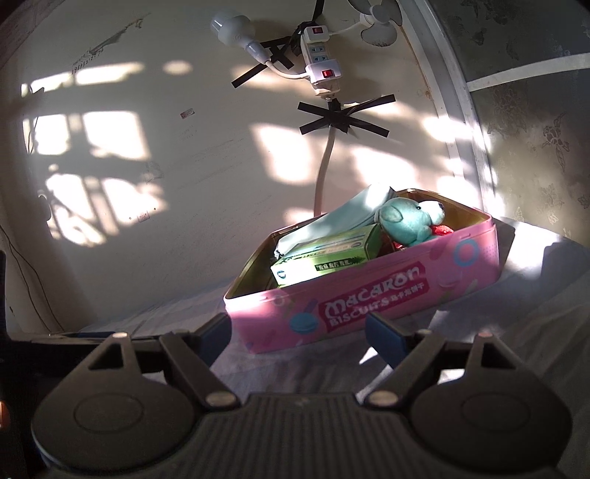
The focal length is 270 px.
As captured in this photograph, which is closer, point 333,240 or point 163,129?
point 333,240

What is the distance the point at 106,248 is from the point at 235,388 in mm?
595

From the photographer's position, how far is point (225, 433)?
0.044m

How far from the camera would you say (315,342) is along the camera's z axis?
11.06 inches

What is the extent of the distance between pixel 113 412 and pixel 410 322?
0.259 m

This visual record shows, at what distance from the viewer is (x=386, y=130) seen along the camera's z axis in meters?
0.564

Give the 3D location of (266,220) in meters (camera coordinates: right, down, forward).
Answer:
(-0.082, -0.076, 0.610)

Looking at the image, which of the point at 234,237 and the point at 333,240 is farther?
the point at 234,237

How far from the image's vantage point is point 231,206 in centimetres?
59.5

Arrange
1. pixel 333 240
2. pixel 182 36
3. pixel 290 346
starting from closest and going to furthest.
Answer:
1. pixel 290 346
2. pixel 333 240
3. pixel 182 36

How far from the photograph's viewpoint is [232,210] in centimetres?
59.8

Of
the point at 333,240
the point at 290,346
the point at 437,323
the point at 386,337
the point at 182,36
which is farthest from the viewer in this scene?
the point at 182,36

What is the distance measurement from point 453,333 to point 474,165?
52.7cm

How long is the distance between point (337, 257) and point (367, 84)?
1.533 ft

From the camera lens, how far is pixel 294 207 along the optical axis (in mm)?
606

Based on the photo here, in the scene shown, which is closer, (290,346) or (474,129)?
(290,346)

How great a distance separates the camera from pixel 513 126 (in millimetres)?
381

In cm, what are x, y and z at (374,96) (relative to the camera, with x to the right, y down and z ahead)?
(16.3, -36.2, 53.8)

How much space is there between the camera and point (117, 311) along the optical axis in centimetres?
65.5

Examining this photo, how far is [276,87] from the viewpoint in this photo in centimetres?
52.1

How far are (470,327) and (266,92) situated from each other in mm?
571

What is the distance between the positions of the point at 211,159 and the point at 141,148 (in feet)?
0.611

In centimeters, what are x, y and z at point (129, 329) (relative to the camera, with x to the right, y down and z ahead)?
(-38.3, 16.5, 50.8)
